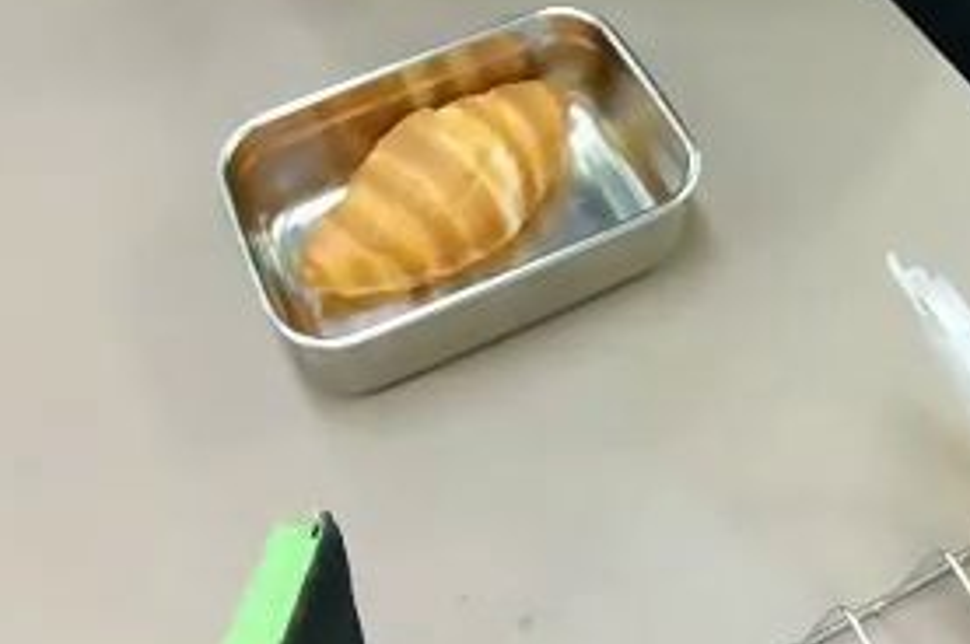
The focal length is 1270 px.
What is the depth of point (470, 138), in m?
0.539
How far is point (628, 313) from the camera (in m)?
0.533
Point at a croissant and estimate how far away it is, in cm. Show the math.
Pixel: (456, 173)
Endpoints: (336, 300), (552, 85)
Apparent size = sqrt((552 - 336)^2 + (300 - 85)^2) = 305 px
Actual size ≈ 13.7 cm
Depth = focal length * actual size / apparent size = 1270 * 13.7 / 305 = 57.0 cm
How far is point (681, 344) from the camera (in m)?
0.522
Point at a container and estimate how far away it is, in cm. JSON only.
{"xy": [614, 145], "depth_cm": 58.5}
